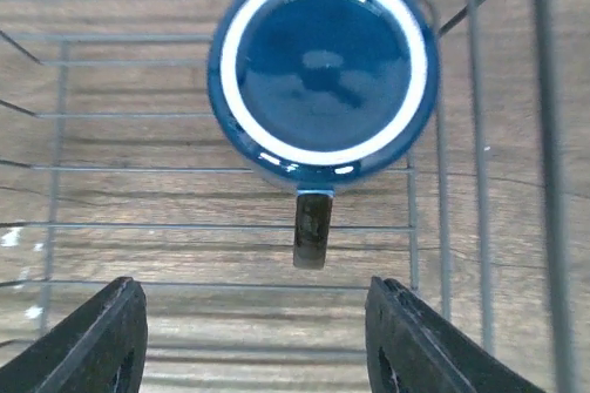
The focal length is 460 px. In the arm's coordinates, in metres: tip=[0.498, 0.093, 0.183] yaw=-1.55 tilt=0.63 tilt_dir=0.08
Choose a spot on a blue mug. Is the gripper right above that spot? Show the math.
Blue mug: pixel (323, 65)
Where the gripper would land: (268, 259)
Gap right in the picture ≈ 0.022 m
Gap up in the picture ≈ 0.073 m
Picture right, in the arm's axes = (cos(yaw), sin(yaw)) = (cos(-1.55), sin(-1.55)) = (0.021, -1.000)
Picture up, in the arm's axes = (-sin(yaw), cos(yaw)) = (1.000, 0.021)
Move = gap right × picture right + gap up × picture up = 0.022 × (0.021, -1.000) + 0.073 × (1.000, 0.021) = (0.073, -0.020) m
New position = tip + move = (0.498, 0.093) + (0.073, -0.020) = (0.571, 0.073) m
Distance to move = √(0.073² + (-0.020)²) = 0.076 m
Lined up (within 0.02 m)? 0.076 ≥ 0.02, so no
